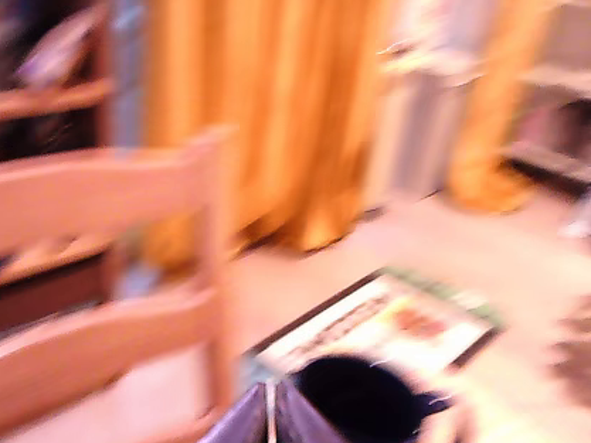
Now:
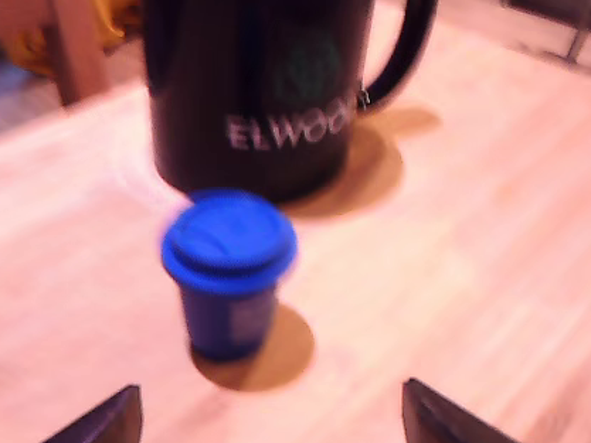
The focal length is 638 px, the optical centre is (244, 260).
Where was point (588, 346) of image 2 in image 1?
out of view
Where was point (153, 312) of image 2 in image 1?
out of view
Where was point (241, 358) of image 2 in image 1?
out of view
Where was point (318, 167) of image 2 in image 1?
out of view
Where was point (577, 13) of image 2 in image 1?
out of view
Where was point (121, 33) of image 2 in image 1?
[236, 250]
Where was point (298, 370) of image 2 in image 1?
out of view
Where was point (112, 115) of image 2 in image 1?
out of view
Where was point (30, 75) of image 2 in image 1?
[159, 275]
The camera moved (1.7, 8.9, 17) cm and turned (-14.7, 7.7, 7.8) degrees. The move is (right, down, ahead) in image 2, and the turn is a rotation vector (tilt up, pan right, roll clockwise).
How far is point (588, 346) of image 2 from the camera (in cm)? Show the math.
In image 1: out of view, so can't triangulate
Depth by eye ≈ 19.5 cm
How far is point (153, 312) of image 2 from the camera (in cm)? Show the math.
In image 1: out of view, so can't triangulate
Depth by eye ≈ 20.0 cm
